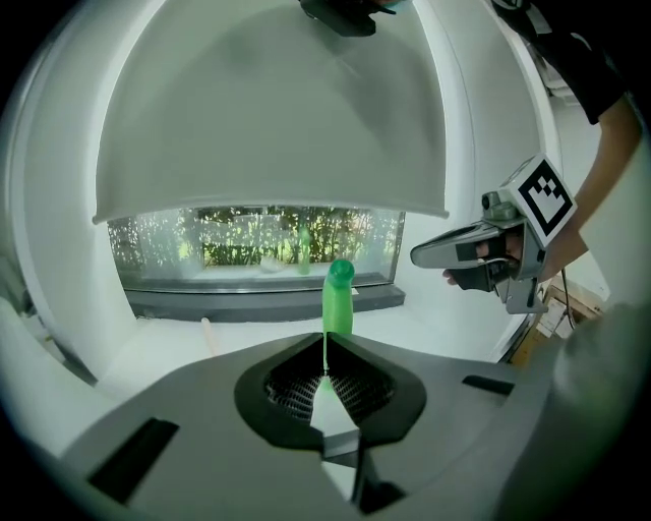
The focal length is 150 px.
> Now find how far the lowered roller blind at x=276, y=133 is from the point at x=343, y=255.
43.9cm
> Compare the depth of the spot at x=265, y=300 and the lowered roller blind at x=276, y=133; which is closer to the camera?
the lowered roller blind
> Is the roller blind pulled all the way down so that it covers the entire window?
No, it is only partly lowered.
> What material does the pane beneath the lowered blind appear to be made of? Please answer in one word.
Glass
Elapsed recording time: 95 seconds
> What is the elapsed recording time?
95 seconds
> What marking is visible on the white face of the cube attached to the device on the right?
It bears a black square marker with a white, blocky pattern inside it.
